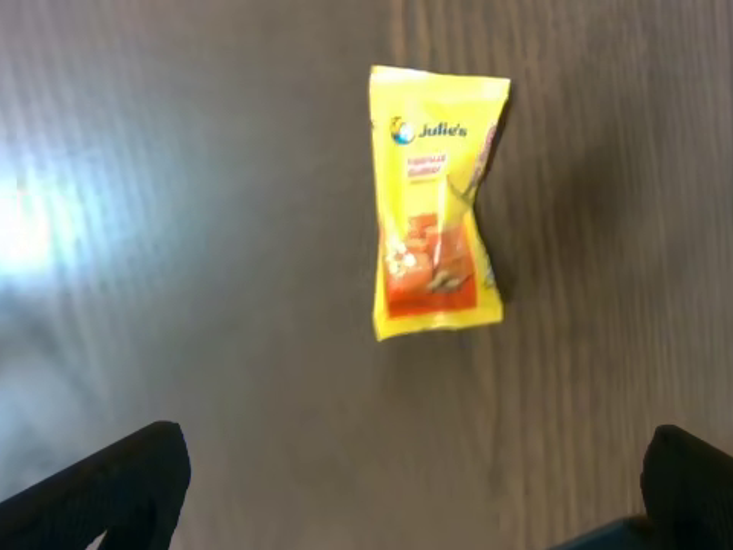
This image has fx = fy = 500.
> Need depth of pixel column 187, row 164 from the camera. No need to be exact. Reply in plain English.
It's 24 cm away.
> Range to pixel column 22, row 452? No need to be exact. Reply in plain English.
Roughly 25 cm from the viewpoint.
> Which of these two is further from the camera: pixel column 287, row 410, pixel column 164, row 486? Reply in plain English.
Pixel column 287, row 410 is deeper.
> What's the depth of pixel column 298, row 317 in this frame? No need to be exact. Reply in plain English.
I'd say 26 cm.
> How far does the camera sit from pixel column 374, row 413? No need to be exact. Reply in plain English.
That's 27 cm.
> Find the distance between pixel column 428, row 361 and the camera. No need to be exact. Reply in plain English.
I'd say 27 cm.
